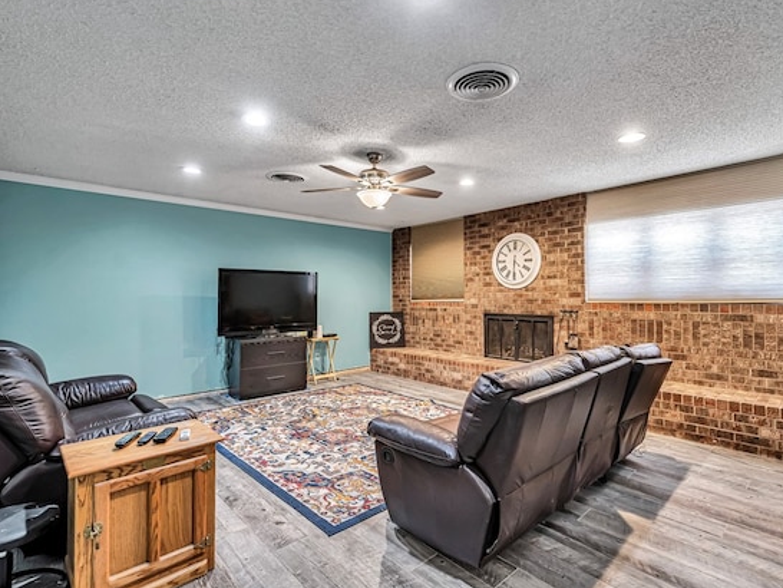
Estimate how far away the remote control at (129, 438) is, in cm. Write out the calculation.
Edge pixels: (115, 447), (140, 431)
True size across the view: about 13.5 cm
Size in pixels = sqrt((140 - 115)^2 + (447 - 431)^2) = 30 px
Focal length: about 410 px
Distance from the camera = focal length * true size / size in pixels = 410 * 13.5 / 30 = 184.5 cm
